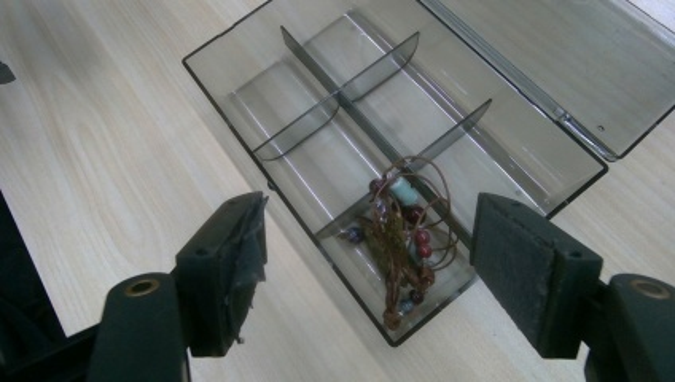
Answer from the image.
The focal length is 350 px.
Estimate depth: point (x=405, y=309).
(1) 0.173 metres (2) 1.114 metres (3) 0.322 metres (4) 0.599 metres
1
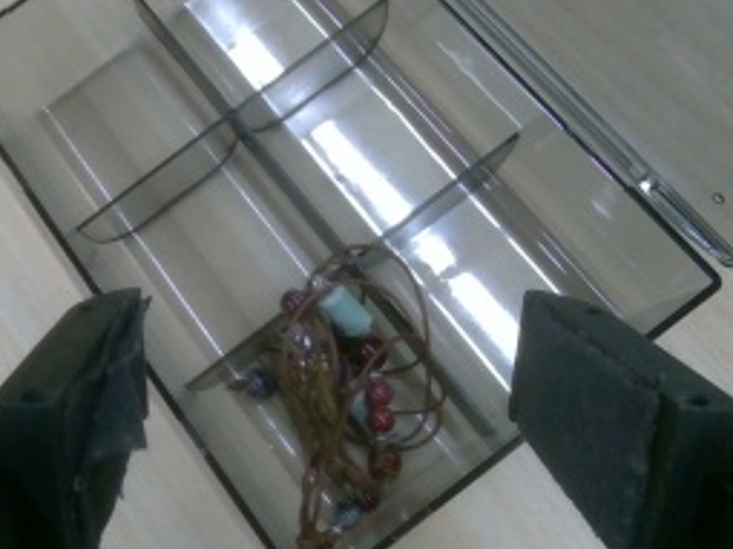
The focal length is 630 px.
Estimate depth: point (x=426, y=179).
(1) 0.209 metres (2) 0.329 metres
1
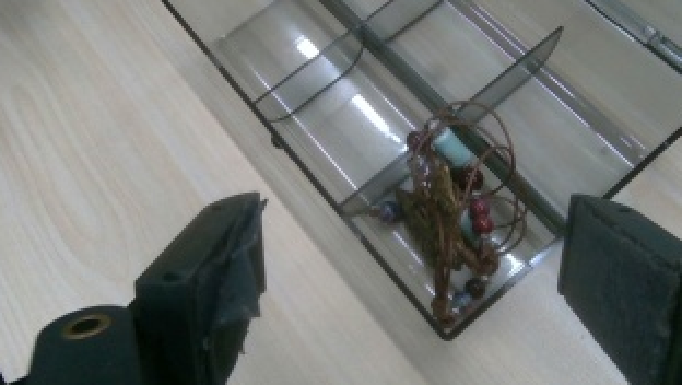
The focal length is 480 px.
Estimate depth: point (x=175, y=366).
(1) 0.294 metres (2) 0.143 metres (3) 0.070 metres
3
